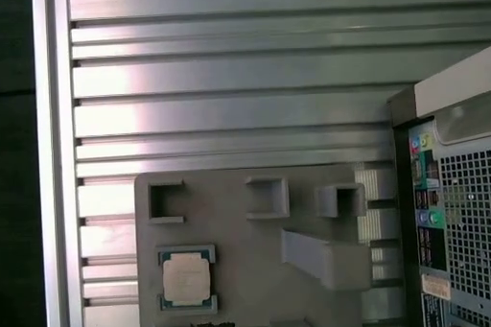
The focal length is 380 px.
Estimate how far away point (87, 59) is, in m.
0.385
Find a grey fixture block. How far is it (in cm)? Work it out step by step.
Position in the image: (340, 265)
Opposite edges: (321, 284), (329, 241)
Size in the image = √((329 - 321)² + (284 - 241)²) = 44 px
True size ≈ 2.8 cm
Distance from the camera = focal length · true size / size in the image = 380 · 2.8 / 44 = 24.2 cm
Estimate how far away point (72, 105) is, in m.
0.381
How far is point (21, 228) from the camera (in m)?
1.205
